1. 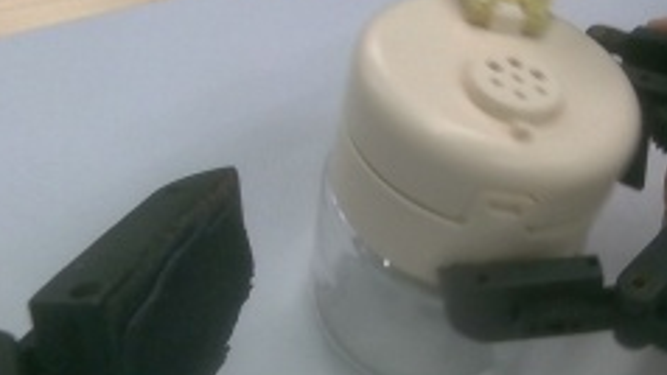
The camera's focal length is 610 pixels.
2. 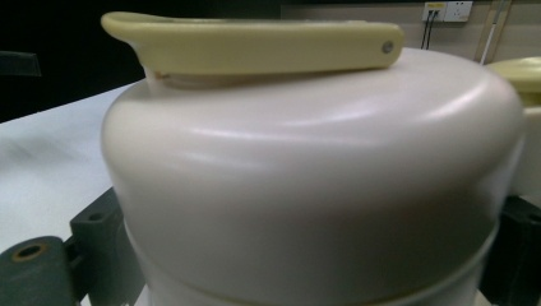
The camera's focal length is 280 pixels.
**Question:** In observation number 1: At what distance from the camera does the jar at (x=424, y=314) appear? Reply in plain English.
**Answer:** Along the camera's viewing axis, the jar at (x=424, y=314) is 17.3 cm out.

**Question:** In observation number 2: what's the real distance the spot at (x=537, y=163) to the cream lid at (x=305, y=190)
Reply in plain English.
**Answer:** The real-world distance between the spot at (x=537, y=163) and the cream lid at (x=305, y=190) is approximately 6.4 cm.

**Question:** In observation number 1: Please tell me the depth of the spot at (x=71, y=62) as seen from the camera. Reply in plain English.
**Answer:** The estimated depth of the spot at (x=71, y=62) from the camera is 30.3 cm.

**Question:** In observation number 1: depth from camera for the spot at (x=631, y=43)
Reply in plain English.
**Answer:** The camera is separated from the spot at (x=631, y=43) by 19.6 cm.

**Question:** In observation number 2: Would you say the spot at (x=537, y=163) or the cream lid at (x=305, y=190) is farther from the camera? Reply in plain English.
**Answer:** Ranking the spot at (x=537, y=163) and the cream lid at (x=305, y=190) by depth, the farther comes out as the spot at (x=537, y=163).

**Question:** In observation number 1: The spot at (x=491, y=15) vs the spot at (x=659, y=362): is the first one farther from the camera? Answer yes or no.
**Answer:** No.

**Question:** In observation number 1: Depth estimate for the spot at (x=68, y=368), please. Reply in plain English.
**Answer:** The camera sees the spot at (x=68, y=368) at a depth of 6.8 cm.

